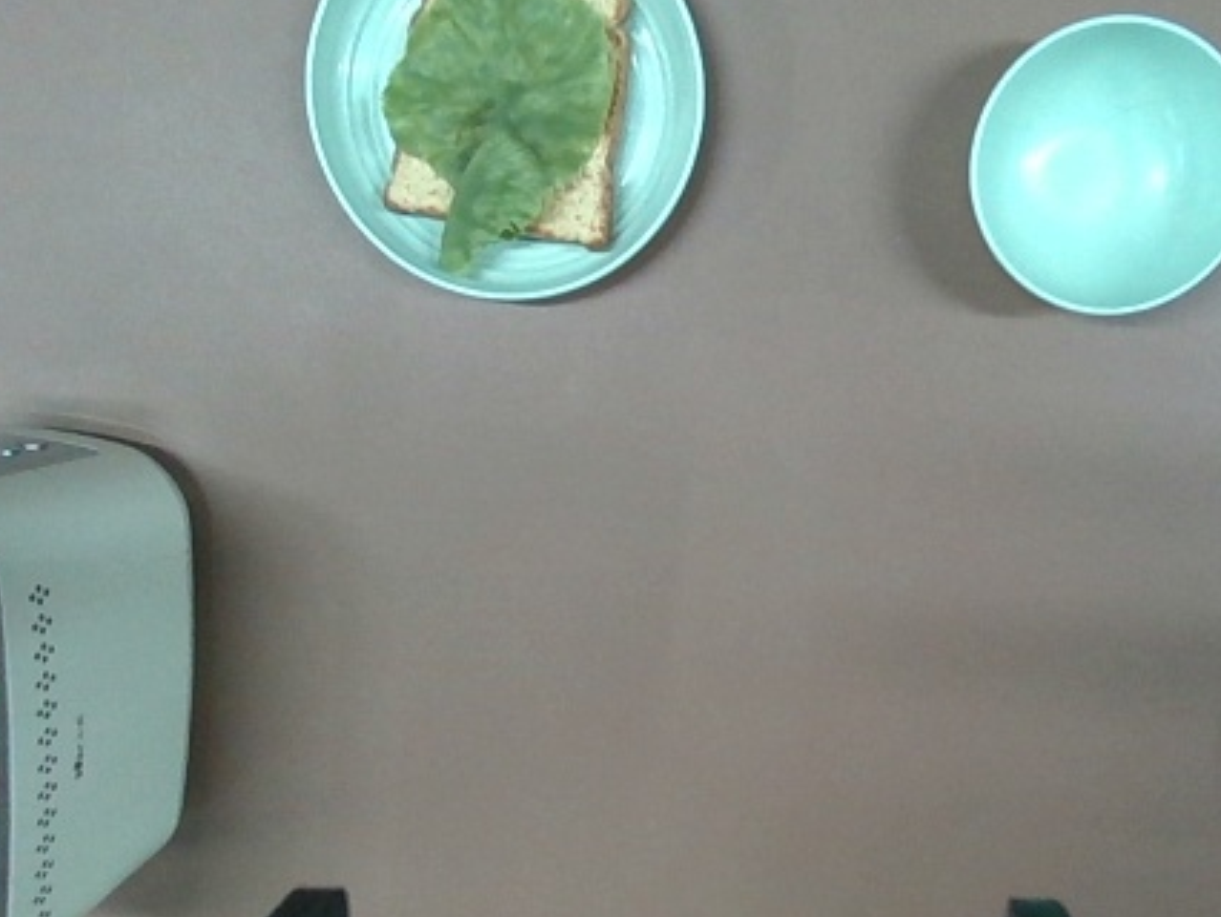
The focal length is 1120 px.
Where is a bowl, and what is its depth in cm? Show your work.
Pixel: (1119, 138)
Edges: (1114, 15), (1114, 313)
Size in the image = 313 - 15 = 298 px
Real size ≈ 13.7 cm
Depth = focal length × real size / size in the image = 1120 × 13.7 / 298 = 51.5 cm
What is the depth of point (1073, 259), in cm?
56.2
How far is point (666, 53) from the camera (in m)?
0.554
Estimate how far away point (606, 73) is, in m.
0.539
